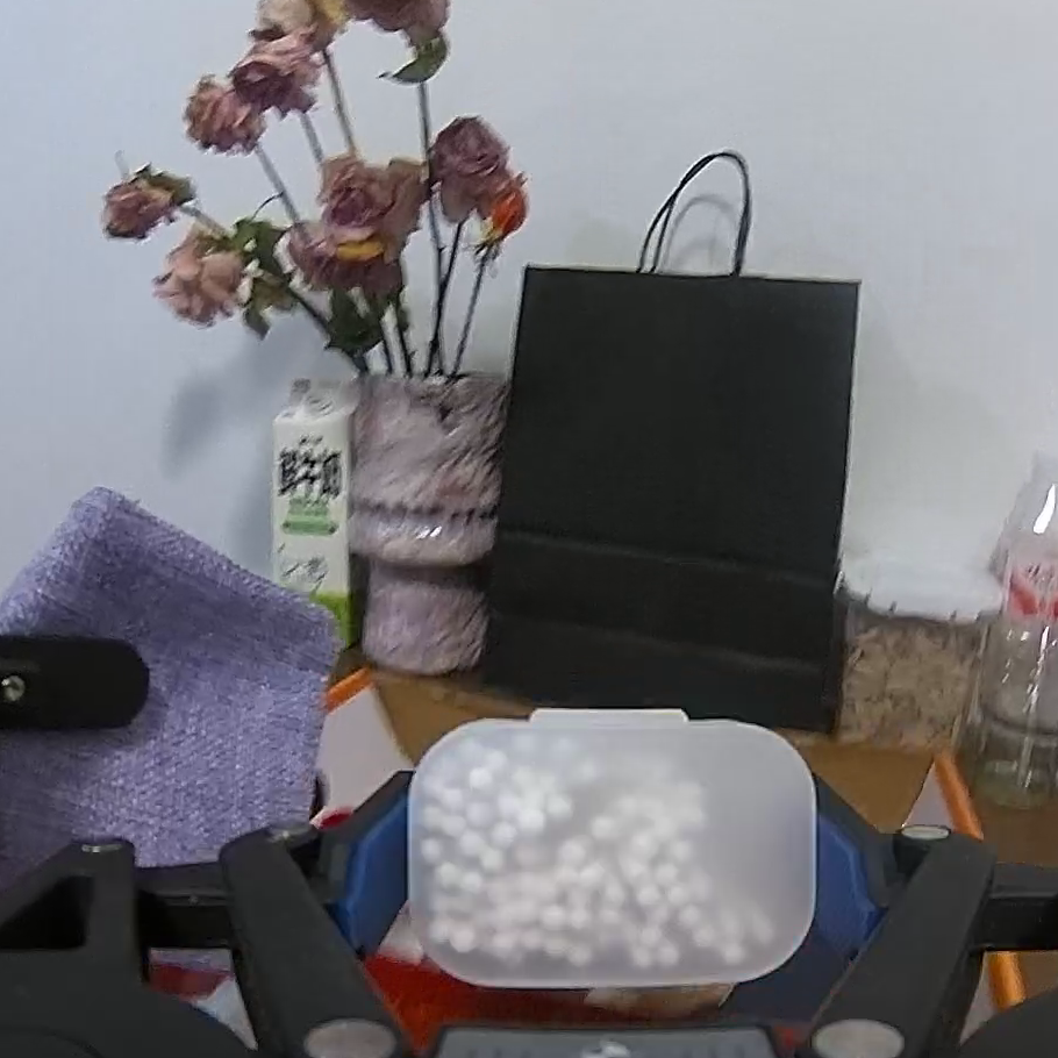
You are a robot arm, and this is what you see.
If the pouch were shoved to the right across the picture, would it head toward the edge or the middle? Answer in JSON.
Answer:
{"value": "the middle"}
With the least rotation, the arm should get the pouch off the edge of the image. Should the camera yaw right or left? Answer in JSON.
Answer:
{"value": "right"}
